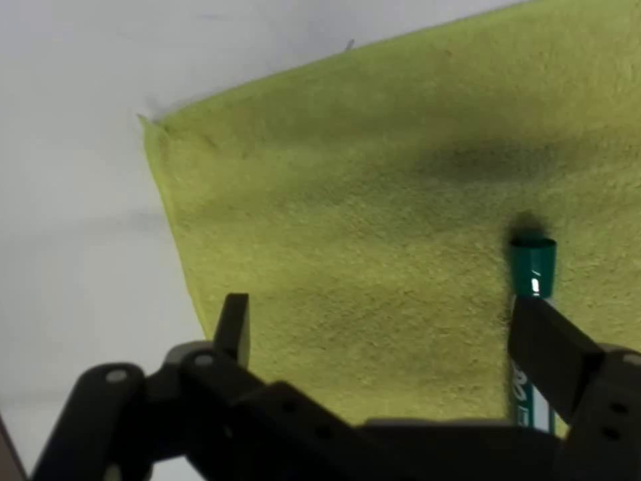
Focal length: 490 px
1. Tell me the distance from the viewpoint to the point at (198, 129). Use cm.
21.8
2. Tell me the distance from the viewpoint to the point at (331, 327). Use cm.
24.0
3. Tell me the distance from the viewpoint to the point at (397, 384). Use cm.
24.7
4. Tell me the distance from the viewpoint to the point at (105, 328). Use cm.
24.8
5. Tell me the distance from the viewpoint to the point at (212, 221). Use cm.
22.8
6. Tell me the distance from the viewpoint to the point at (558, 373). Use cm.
13.5
